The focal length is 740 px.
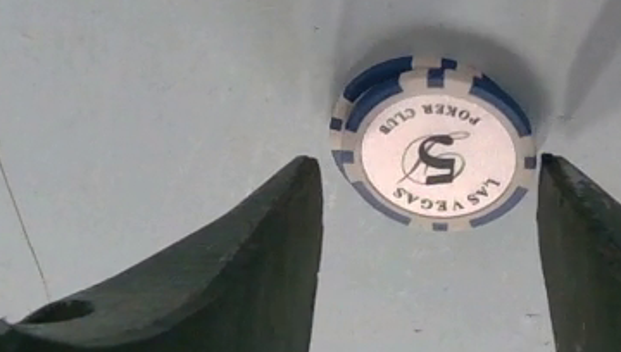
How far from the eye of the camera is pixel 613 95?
139 mm

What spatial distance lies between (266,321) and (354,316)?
10.0 centimetres

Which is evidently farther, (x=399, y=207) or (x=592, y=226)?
(x=399, y=207)

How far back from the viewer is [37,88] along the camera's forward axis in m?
0.167

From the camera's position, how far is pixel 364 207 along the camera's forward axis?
17.1 cm

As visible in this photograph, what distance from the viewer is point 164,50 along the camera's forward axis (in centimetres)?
15.4

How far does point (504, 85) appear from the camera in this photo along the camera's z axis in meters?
0.143

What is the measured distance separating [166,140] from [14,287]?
0.073 m

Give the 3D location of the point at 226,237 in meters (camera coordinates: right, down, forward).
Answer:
(-0.010, 0.008, 0.103)

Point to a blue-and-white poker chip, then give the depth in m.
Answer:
[433,150], 0.145 m

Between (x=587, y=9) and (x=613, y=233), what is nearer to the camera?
(x=613, y=233)

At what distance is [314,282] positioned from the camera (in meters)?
0.142

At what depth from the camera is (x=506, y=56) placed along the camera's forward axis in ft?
0.453

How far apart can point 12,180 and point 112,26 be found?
54 millimetres

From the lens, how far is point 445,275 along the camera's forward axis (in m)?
0.180

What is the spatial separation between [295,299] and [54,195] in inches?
3.58

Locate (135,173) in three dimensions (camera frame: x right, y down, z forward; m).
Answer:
(-0.039, -0.001, 0.178)

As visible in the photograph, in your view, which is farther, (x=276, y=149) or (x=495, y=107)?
(x=276, y=149)
